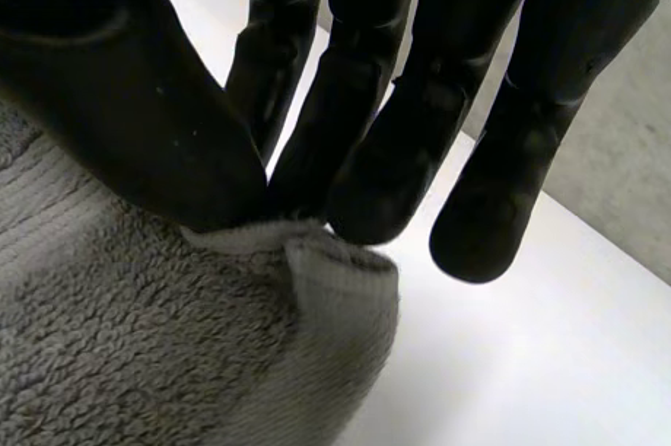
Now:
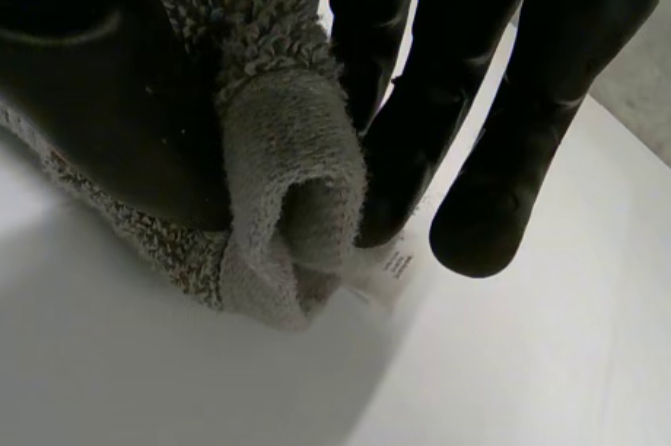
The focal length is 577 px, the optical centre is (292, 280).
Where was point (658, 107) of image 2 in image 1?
out of view
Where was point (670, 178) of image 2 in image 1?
out of view
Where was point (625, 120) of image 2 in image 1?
out of view
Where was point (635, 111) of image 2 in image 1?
out of view
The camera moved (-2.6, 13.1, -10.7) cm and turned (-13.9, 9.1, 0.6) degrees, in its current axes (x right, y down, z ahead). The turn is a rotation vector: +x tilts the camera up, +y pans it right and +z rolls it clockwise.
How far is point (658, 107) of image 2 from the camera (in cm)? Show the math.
In image 1: out of view, so can't triangulate
Estimated depth ≈ 56.3 cm
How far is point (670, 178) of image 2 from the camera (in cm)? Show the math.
In image 1: out of view, so can't triangulate
Estimated depth ≈ 54.2 cm
